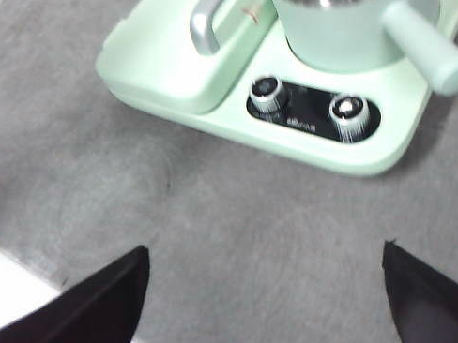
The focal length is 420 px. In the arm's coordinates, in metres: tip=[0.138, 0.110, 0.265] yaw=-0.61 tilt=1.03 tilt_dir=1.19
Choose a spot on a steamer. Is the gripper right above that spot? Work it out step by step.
Steamer: at (352, 32)
Spot straight below the gripper: below the picture
Offset right in the picture ≈ 0.029 m
Offset up in the picture ≈ 0.247 m
Picture right, in the arm's axes = (cos(yaw), sin(yaw)) = (cos(-0.61), sin(-0.61)) = (0.820, -0.573)
Picture up, in the arm's axes = (-sin(yaw), cos(yaw)) = (0.573, 0.820)
Move = offset right * picture right + offset up * picture up = 0.029 * (0.820, -0.573) + 0.247 * (0.573, 0.820) = (0.165, 0.186) m
Goal = tip + move = (0.138, 0.110) + (0.165, 0.186) = (0.303, 0.296) m
Length of the move = sqrt(0.165^2 + 0.186^2) = 0.249 m
Lined up (within 0.02 m)? 0.249 >= 0.02, so no
